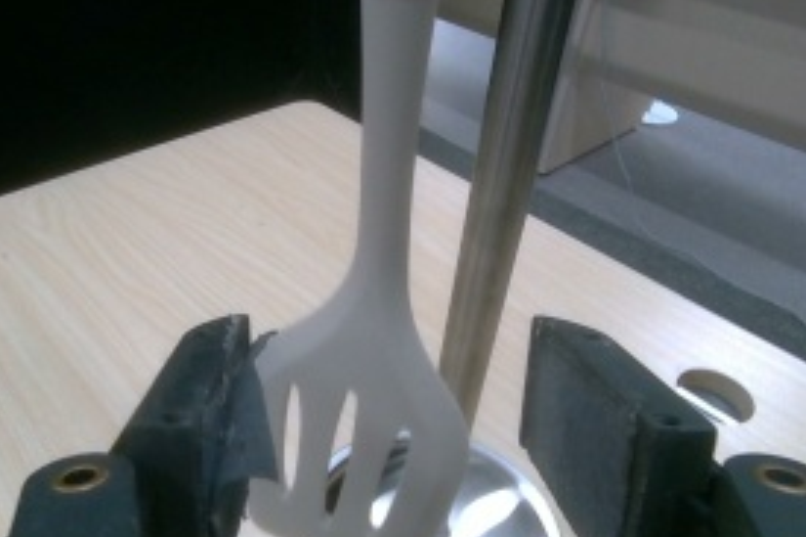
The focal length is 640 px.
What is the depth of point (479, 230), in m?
0.21
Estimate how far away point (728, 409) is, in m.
0.45
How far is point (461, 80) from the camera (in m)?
2.71
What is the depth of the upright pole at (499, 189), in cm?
19.8
